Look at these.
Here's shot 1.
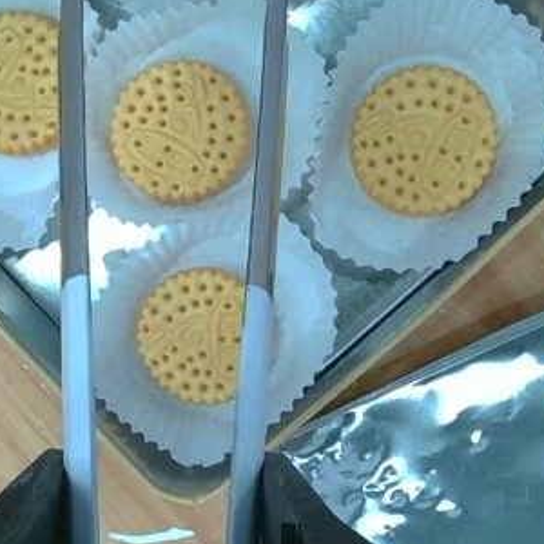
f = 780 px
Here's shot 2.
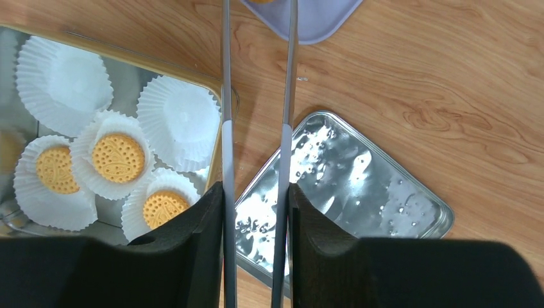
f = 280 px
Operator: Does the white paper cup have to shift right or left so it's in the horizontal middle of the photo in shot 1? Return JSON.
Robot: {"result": "left"}
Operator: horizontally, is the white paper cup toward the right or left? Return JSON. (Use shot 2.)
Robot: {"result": "left"}
